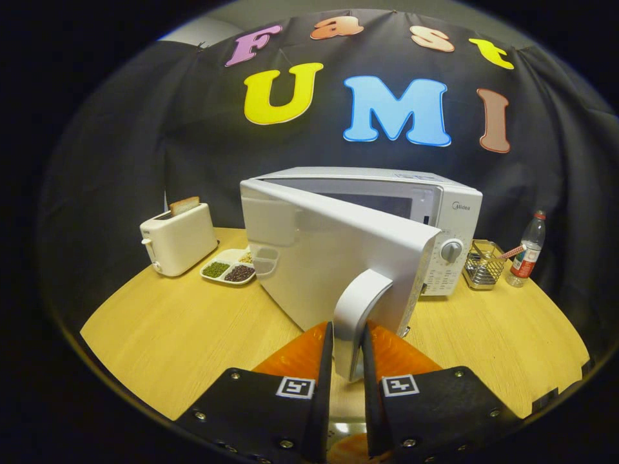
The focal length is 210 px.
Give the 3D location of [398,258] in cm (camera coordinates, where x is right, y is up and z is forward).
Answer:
(5.0, -1.7, 11.1)

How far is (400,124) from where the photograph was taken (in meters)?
0.54

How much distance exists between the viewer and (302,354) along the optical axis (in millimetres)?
93

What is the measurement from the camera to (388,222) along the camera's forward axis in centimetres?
12.5

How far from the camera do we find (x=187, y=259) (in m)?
0.51

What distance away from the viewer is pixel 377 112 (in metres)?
0.55

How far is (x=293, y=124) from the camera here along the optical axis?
64.3 cm

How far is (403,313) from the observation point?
0.382ft

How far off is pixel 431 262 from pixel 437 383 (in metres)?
0.30

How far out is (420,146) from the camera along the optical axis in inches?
21.56

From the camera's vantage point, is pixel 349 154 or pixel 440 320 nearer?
pixel 440 320

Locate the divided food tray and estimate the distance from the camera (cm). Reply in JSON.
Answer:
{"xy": [228, 269], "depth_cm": 48.9}

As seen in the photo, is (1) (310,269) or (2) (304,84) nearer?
(1) (310,269)

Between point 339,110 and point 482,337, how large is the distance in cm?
78.9

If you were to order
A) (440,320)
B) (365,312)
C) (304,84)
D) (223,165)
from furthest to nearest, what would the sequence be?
1. (223,165)
2. (304,84)
3. (440,320)
4. (365,312)

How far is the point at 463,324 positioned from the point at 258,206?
0.39 m

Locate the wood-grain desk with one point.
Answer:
(173, 335)

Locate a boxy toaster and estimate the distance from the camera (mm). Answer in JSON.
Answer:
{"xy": [178, 240], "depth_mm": 472}

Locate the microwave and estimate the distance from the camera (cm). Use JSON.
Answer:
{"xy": [444, 212], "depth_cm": 26.4}

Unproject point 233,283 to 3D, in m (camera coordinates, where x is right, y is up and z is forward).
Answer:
(-0.174, -0.128, 0.438)

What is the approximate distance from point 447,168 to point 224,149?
2.639 ft
